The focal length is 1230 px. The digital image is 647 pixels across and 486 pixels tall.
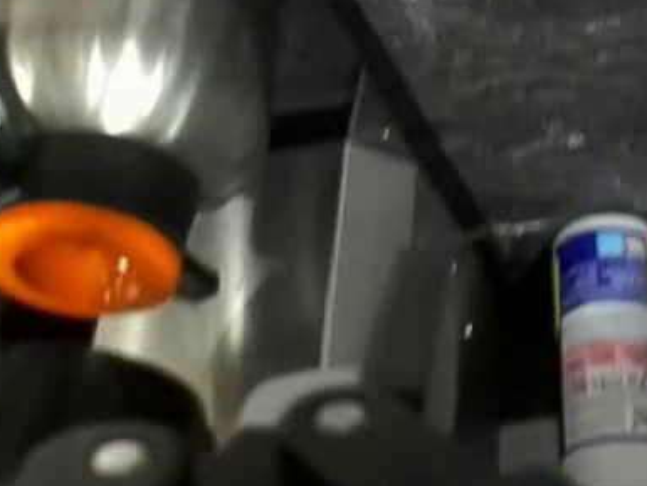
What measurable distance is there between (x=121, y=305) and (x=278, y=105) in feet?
0.688

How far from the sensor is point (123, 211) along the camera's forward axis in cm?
61.3

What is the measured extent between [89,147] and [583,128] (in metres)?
0.351

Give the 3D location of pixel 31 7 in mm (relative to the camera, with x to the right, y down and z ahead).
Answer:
(-140, -117, 636)

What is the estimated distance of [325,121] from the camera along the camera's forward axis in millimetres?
810

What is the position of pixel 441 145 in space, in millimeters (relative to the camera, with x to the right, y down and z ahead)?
(81, -67, 848)

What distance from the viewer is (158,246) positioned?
629 mm

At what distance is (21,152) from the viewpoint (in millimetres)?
618

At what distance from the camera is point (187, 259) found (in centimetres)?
67.9

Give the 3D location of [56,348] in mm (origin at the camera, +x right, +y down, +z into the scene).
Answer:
(-115, 46, 583)

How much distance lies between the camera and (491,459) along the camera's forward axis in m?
0.891

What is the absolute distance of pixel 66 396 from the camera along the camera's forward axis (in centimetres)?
56.0

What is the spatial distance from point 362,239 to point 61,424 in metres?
0.276

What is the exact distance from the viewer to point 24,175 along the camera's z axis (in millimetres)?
614

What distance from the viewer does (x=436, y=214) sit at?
0.884 meters
